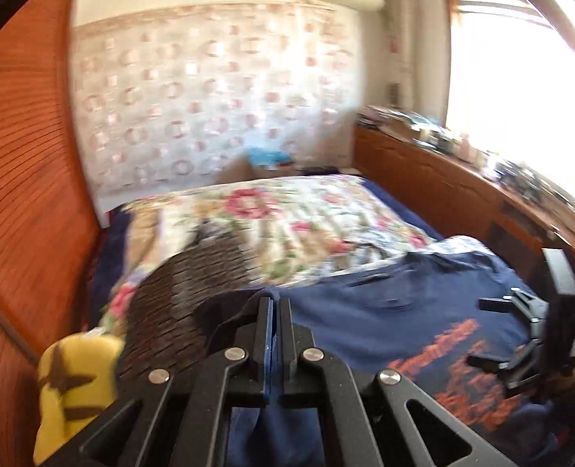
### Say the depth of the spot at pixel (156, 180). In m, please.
1.7

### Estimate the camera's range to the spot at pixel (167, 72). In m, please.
1.3

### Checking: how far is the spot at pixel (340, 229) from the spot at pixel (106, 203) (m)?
1.8

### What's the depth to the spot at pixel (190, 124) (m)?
1.6

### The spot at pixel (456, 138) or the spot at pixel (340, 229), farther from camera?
spot at pixel (456, 138)

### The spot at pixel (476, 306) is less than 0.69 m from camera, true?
yep

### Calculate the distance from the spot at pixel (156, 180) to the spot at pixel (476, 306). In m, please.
2.0

